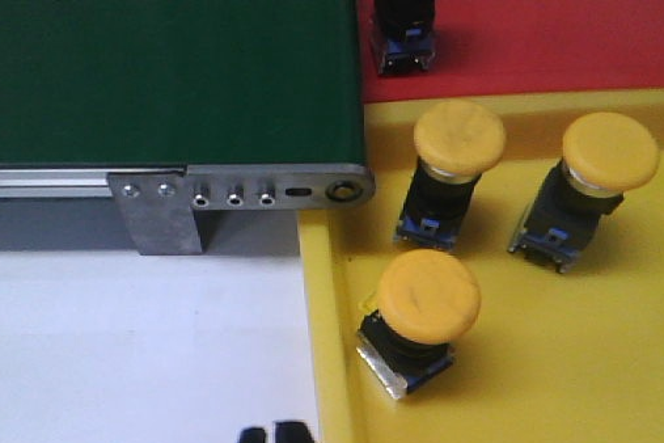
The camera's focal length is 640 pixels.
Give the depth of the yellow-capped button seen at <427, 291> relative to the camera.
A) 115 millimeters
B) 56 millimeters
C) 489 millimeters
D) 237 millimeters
D)

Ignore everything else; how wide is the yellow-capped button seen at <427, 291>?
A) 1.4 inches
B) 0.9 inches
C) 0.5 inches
A)

